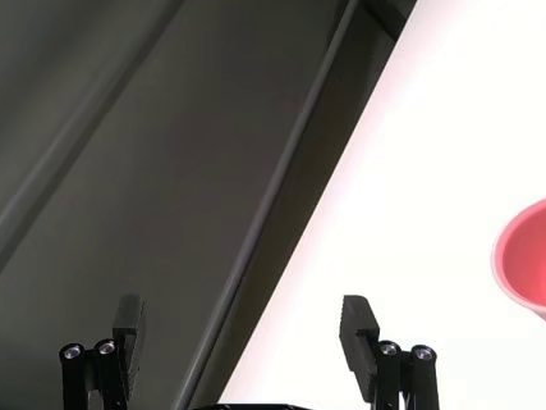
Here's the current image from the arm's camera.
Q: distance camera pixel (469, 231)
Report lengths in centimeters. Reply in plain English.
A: The estimated depth of pixel (469, 231) from the camera is 40.7 cm.
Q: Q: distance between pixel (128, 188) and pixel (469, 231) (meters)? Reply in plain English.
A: Pixel (128, 188) and pixel (469, 231) are 0.677 m apart.
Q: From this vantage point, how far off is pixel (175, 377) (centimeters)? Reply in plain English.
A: Looking through the camera, pixel (175, 377) is about 95.3 cm away.
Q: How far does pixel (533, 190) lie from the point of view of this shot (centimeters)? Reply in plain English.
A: The z-distance from the camera to pixel (533, 190) is 38.8 cm.
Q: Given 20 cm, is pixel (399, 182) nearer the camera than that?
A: no
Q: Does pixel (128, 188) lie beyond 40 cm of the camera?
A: yes
